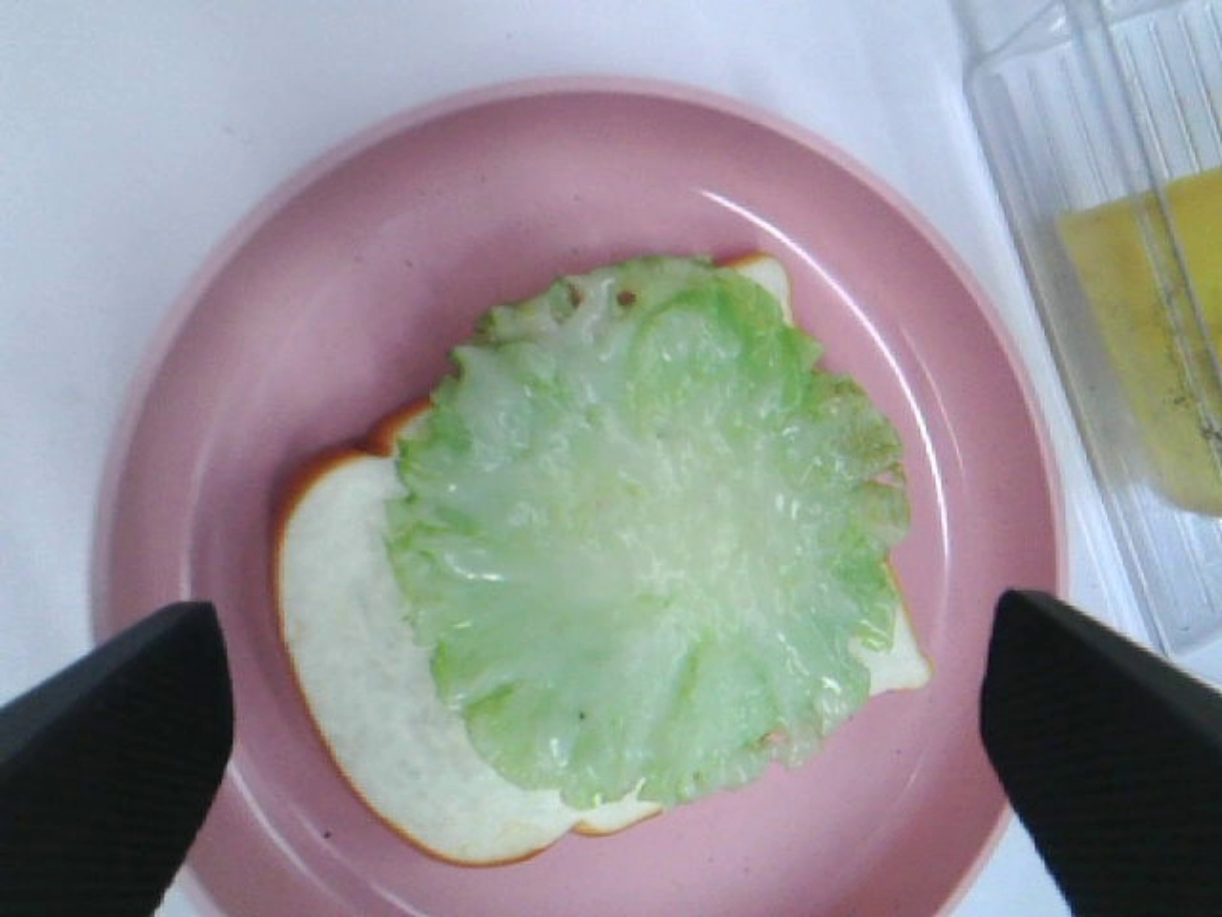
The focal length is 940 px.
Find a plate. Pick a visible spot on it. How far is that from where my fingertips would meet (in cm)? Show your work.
Where the fingertips would meet: at (606, 664), depth ≈ 12.1 cm
Plate: at (325, 316), depth ≈ 20.0 cm
Forward = object depth - fingertip depth = 20.0 - 12.1 = 7.9 cm
Right of the fingertips ≈ -6.0 cm
Down from the fingertips ≈ -5.3 cm
Distance = √(forward² + right² + down²) = √(7.9² + (-6.0)² + (-5.3)²) = 11.2 cm
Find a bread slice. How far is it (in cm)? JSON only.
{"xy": [401, 746], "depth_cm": 19.0}
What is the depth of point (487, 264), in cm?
21.4
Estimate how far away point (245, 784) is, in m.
0.192
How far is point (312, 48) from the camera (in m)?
0.209
